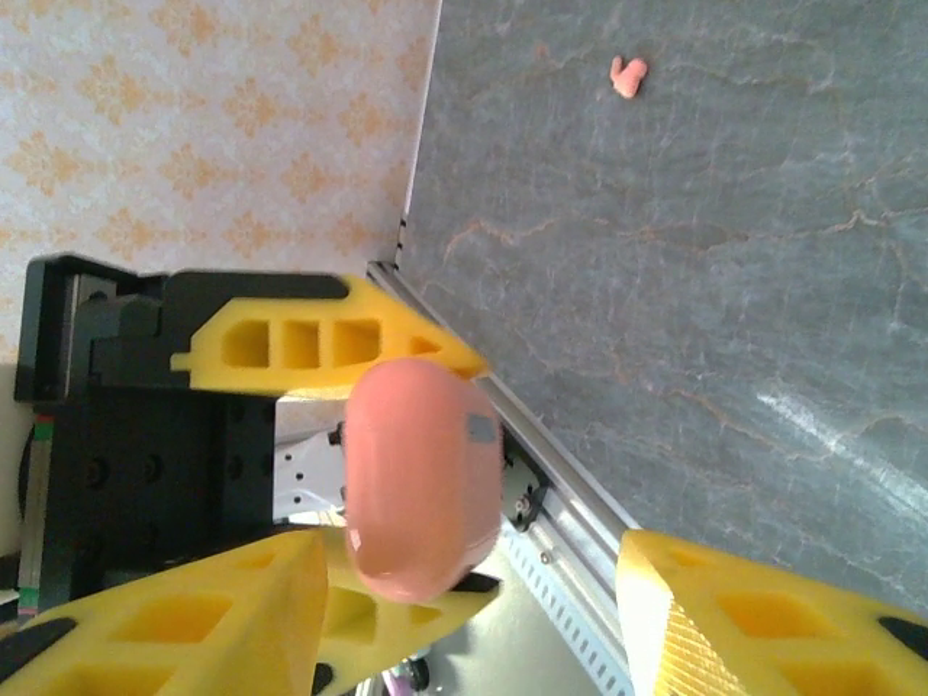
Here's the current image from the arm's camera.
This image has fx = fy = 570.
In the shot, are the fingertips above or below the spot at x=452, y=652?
above
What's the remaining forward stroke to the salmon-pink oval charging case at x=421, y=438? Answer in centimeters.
1.0
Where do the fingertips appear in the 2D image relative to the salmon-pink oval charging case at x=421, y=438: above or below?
below
